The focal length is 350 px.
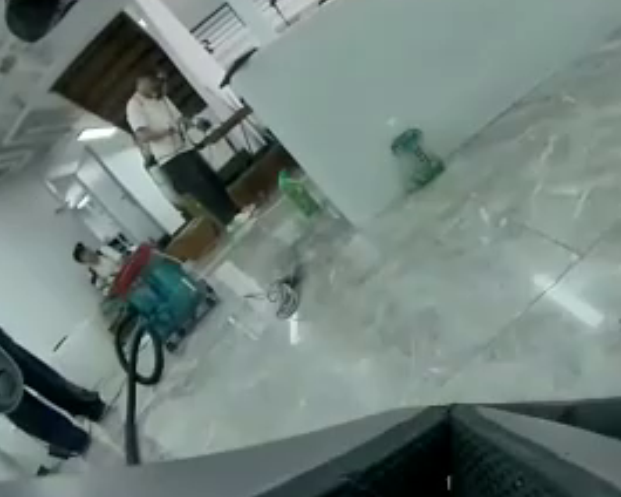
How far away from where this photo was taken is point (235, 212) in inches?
135.10

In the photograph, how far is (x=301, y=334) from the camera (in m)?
0.868

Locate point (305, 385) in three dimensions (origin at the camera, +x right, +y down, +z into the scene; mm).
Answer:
(-18, 265, 692)

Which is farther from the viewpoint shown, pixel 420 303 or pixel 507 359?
pixel 420 303

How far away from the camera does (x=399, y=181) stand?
1007mm

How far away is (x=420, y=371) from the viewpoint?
18.90 inches

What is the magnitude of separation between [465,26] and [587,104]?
17.12 inches

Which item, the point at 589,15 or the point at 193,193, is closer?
the point at 589,15

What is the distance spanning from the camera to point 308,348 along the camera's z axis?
0.788 meters

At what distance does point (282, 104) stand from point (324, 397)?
72.2 centimetres

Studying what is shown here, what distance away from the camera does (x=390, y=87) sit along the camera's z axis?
0.910 meters

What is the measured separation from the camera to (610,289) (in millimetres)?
311

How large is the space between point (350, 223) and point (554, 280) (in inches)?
32.34

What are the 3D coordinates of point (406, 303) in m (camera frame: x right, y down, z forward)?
(0.169, 0.102, 0.623)

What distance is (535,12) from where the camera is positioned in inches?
31.58

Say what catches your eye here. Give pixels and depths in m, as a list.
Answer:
- long white partition (462,5): 0.816 m

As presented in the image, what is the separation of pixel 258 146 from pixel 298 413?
3914 mm
